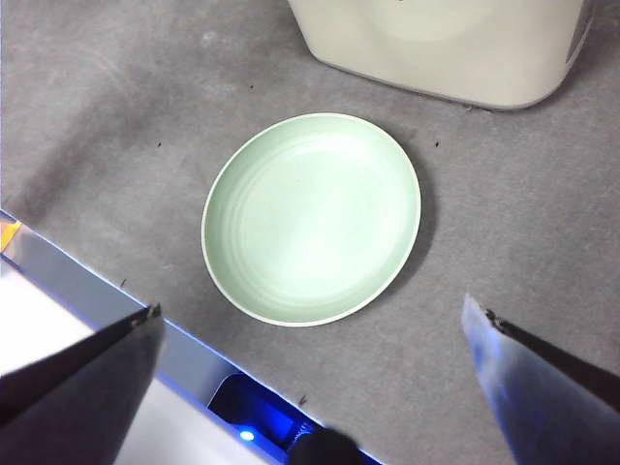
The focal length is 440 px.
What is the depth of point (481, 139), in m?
0.380
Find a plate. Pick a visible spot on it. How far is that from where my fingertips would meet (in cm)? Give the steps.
Where the fingertips would meet: at (317, 315), depth ~ 13.4 cm
Plate: at (312, 217), depth ~ 39.2 cm
Ahead = object depth - fingertip depth = 39.2 - 13.4 = 25.8 cm
Right of the fingertips ~ -0.5 cm
Down from the fingertips ~ -3.8 cm
Straight-line distance = sqrt(ahead**2 + right**2 + down**2) = sqrt(25.8**2 + (-0.5)**2 + (-3.8)**2) = 26.1 cm
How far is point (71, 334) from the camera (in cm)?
43.2
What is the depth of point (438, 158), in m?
0.386
